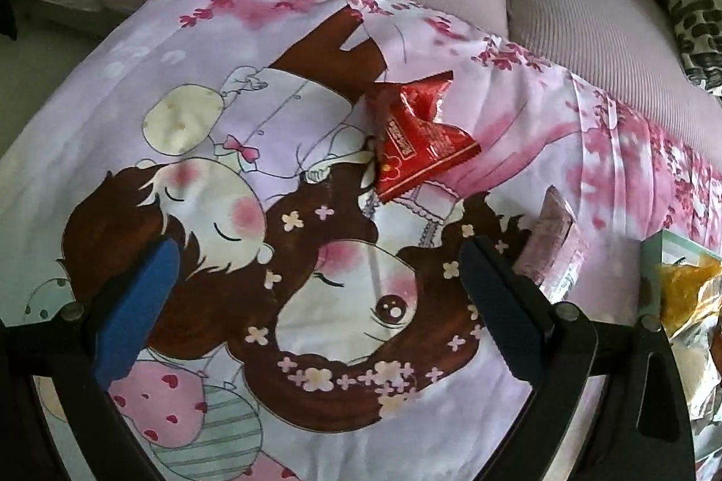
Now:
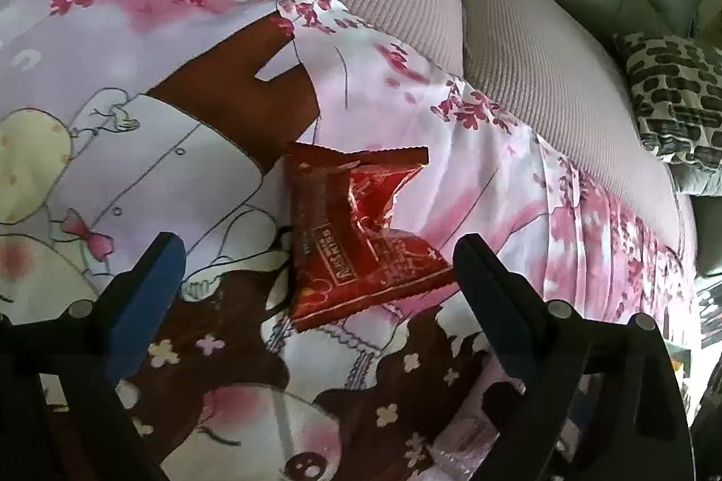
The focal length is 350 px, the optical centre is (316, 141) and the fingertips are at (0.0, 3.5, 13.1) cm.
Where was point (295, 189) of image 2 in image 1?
[373, 112]
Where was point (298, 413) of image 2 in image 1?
[385, 262]
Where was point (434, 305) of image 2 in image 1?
[482, 190]
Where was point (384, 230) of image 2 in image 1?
[430, 122]
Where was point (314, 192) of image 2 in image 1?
[383, 105]
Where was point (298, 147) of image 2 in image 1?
[373, 84]
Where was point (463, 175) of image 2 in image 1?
[500, 103]
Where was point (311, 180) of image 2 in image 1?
[380, 98]
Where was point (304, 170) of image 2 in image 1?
[375, 94]
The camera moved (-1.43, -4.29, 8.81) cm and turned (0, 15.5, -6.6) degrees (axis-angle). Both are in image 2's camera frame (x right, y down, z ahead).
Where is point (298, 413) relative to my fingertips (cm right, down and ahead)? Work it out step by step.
In image 1: (385, 262)
Lens distortion: too large to triangulate
Depth by eye ~ 11.8 cm
Right of the camera ~ -0.8 cm
Down from the camera ~ 11.8 cm
From the fingertips = (right, down, depth) - fingertips = (-0.8, 11.8, 11.8) - (0.0, 3.5, 13.1) = (-0.8, 8.3, -1.3) cm
Between the fingers? no
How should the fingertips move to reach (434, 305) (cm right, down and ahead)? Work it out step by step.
In image 1: (482, 190)
Lens distortion: too large to triangulate
Depth by eye ~ 16.7 cm
Right of the camera ~ 6.4 cm
Down from the camera ~ 8.9 cm
From the fingertips = (right, down, depth) - fingertips = (6.4, 8.9, 16.7) - (0.0, 3.5, 13.1) = (6.4, 5.4, 3.6) cm
Between the fingers? no
